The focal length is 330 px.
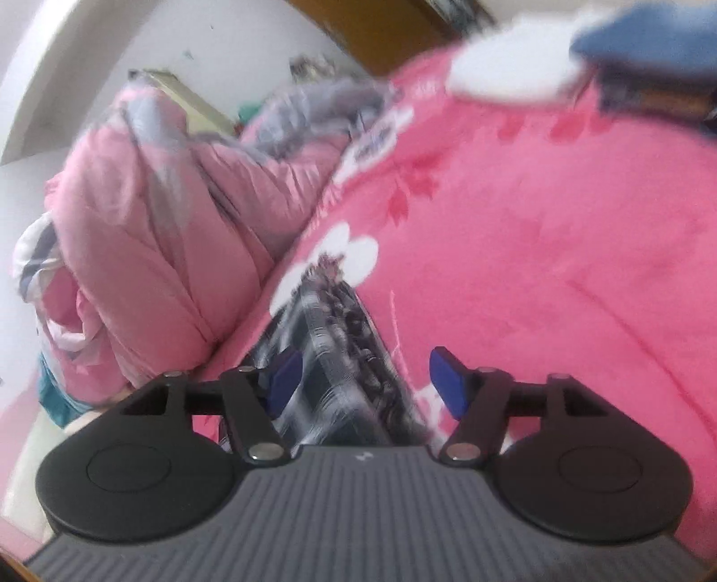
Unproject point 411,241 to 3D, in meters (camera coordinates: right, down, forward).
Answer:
(0.049, -0.042, 0.364)

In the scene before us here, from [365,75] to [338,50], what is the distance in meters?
0.304

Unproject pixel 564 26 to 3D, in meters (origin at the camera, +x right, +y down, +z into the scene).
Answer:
(0.281, -0.358, 0.308)

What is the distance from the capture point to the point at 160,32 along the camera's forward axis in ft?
5.653

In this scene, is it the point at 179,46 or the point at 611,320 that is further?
the point at 179,46

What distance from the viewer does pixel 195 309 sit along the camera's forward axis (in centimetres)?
55.3

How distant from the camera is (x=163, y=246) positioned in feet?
1.586

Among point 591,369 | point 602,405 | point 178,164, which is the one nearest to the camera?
point 602,405

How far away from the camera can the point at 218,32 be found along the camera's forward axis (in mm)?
1839

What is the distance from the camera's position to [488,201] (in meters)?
0.299

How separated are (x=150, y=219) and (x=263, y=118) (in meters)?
0.448

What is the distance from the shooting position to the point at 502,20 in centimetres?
130.3

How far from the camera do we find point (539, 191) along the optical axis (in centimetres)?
25.0

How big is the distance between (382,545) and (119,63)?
3231 mm

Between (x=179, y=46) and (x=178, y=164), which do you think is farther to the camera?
(x=179, y=46)

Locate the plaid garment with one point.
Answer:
(331, 357)

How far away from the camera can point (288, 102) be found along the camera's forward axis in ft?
2.562

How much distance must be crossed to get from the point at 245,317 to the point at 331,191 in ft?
1.067
